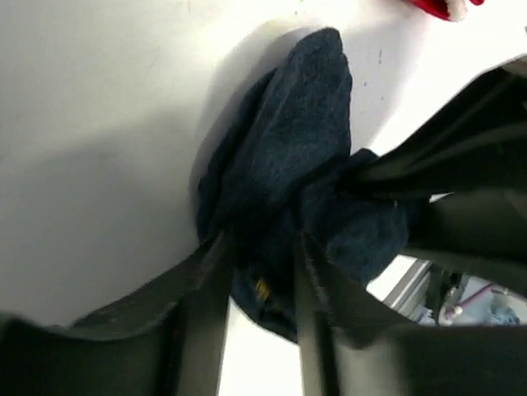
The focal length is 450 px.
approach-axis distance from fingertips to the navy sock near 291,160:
26 millimetres
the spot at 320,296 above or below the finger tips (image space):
below
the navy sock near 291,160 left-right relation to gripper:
right
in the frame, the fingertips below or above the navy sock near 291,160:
below
